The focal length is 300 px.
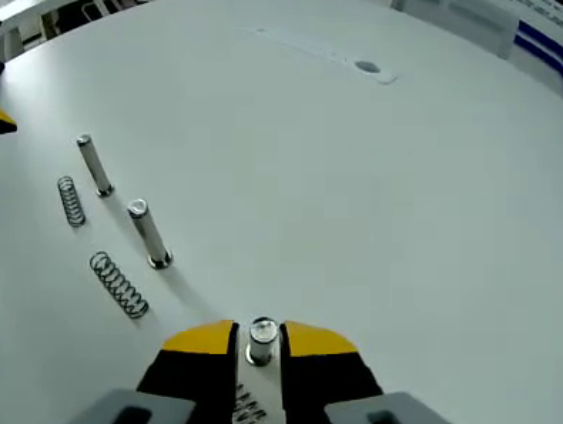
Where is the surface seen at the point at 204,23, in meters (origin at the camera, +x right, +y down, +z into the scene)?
(-0.151, -0.375, 0.502)

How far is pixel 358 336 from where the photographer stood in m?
0.174

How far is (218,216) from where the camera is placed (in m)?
0.222

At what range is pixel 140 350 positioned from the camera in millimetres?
154

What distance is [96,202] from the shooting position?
0.217 meters

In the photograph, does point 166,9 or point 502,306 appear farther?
point 166,9

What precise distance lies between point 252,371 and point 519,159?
40.5 cm

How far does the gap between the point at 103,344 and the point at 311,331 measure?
13.7 cm

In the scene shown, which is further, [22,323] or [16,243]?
[16,243]

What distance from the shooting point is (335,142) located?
0.944ft

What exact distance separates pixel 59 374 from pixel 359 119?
360 mm

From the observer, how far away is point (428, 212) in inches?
9.46

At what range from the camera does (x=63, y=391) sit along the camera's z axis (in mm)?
125

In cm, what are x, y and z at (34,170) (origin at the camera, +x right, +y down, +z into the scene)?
(-25.4, -3.6, 23.2)

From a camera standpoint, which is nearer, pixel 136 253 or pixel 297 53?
pixel 136 253

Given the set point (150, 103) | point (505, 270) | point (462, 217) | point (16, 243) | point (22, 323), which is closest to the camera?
point (22, 323)

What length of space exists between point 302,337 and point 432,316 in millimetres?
133

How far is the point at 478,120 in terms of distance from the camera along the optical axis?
35.5 centimetres

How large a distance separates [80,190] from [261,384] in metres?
0.215

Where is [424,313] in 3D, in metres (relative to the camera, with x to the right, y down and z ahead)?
(0.099, 0.072, 0.184)

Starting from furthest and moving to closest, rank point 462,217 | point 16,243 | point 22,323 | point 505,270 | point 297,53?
point 297,53 → point 462,217 → point 505,270 → point 16,243 → point 22,323

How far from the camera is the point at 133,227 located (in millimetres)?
207

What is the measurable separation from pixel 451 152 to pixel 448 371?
23.7 cm
